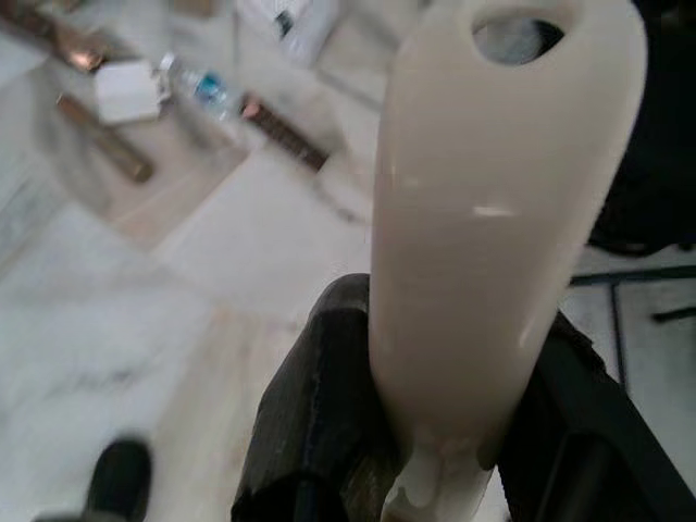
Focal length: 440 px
Operator: I'm checking: the surface at column 116, row 271 further than 100 centimeters from the camera?
[1] No
[2] Yes
Robot: [1]
Operator: Determine the distance from the surface at column 452, row 76 to the surface at column 116, row 271.
[1] 68 centimeters
[2] 33 centimeters
Robot: [1]
Operator: How far back from the lens is the surface at column 452, row 76?
[1] 2 centimeters
[2] 7 centimeters
[3] 4 centimeters
[4] 3 centimeters
Robot: [2]
